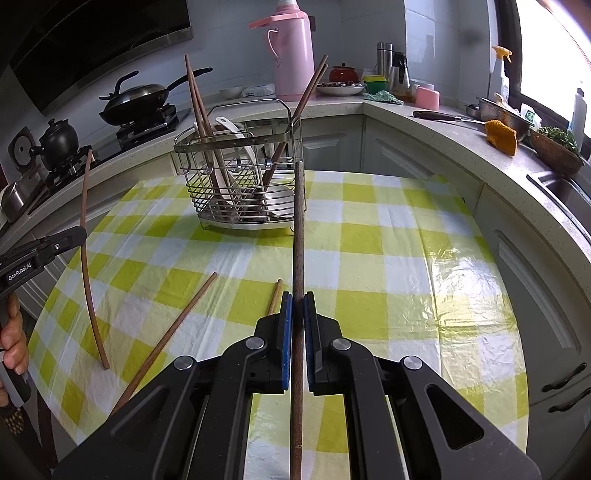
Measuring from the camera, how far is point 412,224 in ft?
1.051

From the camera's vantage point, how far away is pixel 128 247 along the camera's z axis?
1.100 feet

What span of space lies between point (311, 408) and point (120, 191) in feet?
2.444

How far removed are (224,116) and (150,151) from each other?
235 mm

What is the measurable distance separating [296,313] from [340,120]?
0.670 meters

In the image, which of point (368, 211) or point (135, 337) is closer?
point (135, 337)

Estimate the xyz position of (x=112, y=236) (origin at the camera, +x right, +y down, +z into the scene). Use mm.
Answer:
(-393, -16, 367)

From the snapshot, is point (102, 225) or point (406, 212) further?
point (102, 225)

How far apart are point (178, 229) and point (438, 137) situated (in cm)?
53.5

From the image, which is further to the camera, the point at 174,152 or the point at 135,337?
the point at 174,152

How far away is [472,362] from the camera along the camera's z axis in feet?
0.540

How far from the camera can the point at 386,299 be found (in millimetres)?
237

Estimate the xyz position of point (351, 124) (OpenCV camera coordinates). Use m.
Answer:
(0.173, -0.378, 0.638)

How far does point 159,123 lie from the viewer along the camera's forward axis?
2.040ft

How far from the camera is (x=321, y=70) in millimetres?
228

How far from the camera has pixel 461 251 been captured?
10.80 inches

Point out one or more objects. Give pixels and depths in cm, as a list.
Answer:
- white spoon (251, 153): 23.4 cm

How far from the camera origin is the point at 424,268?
0.260 metres
